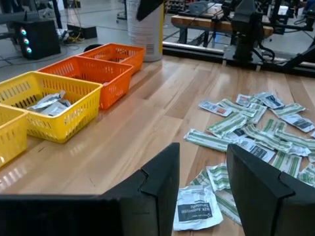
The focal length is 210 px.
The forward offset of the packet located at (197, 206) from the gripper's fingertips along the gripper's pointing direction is 9.5 centimetres.
